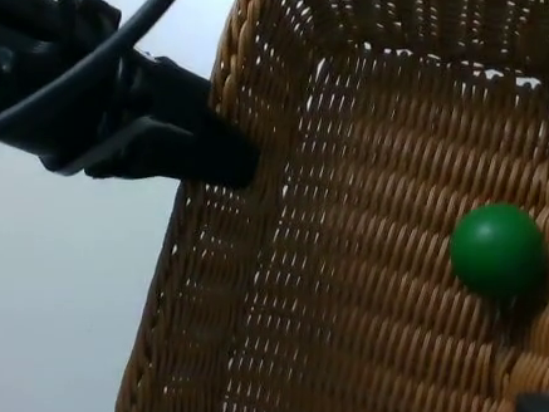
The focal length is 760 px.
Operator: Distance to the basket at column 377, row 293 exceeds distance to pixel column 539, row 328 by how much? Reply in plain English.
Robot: Around 6.0 centimetres, I think.
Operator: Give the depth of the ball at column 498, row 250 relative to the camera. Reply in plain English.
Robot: Estimated at 36.9 centimetres.
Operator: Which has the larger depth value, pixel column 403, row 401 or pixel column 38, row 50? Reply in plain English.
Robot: Pixel column 403, row 401 is the more distant one.
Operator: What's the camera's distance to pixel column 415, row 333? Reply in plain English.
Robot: It's 41.2 centimetres away.
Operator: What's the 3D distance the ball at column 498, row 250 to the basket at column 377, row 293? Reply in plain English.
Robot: 7.8 centimetres or so.
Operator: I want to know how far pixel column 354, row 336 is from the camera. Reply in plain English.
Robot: It's 42.1 centimetres away.
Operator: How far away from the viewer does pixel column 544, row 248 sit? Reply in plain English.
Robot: The camera is 37.4 centimetres from pixel column 544, row 248.
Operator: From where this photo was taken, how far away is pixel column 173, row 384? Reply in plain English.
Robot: 38.8 centimetres, roughly.
